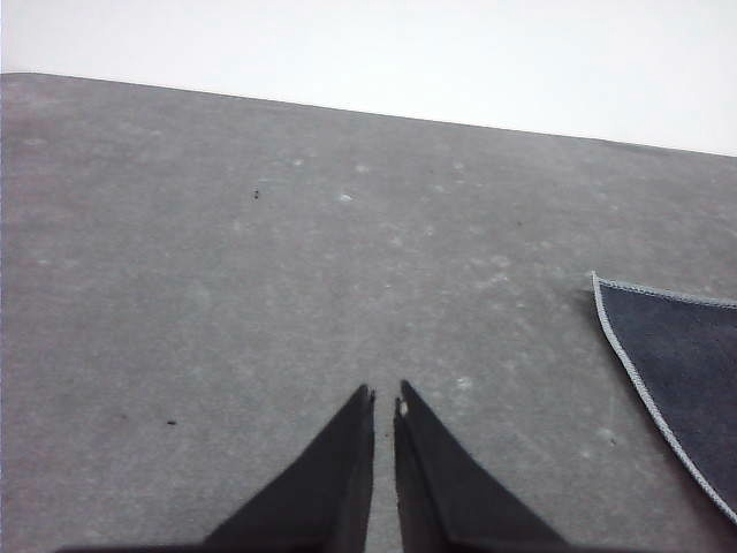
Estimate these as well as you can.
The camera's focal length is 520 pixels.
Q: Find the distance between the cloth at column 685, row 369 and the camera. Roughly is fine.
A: It's roughly 0.33 metres from the lens.
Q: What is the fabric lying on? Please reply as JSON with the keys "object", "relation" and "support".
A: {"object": "cloth", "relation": "on", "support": "grey speckled surface"}
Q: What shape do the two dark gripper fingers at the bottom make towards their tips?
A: They taper inward to narrow points that nearly meet.
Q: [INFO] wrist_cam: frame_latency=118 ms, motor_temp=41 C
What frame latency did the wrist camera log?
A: The logged frame latency was 118 ms.
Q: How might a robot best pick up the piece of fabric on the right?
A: Pinch it gently at its near-left edge or upper corner and lift slowly so that it doesn't bunch up or slip.
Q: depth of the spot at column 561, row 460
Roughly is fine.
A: The depth is 0.26 metres.
